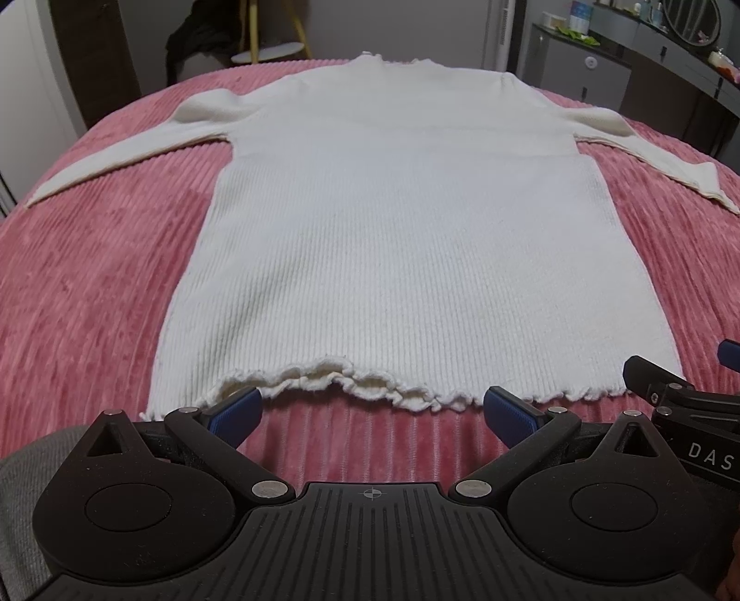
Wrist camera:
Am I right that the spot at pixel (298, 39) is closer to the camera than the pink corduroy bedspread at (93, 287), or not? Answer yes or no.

no

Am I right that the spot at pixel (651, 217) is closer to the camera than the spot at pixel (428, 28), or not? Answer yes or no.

yes

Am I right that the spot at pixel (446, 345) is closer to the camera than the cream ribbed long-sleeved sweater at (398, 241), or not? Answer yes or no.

yes

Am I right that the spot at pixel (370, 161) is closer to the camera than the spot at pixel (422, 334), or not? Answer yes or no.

no

